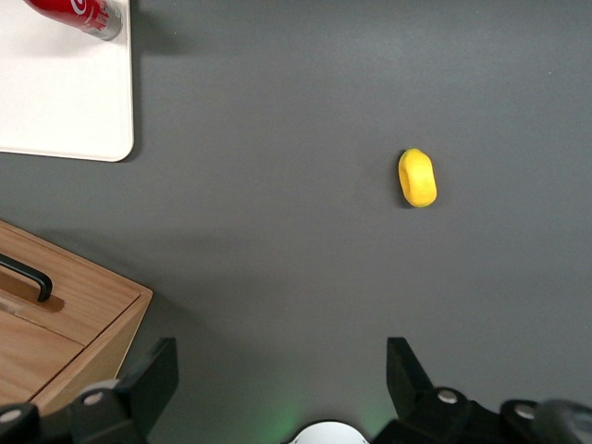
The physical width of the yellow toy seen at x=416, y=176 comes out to 0.047 m.
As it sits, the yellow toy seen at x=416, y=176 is 0.047 m tall.
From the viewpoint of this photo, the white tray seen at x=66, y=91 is 0.497 m away.
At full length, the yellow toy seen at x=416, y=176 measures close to 0.084 m.
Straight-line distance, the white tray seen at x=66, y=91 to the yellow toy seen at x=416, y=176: 0.506 m.
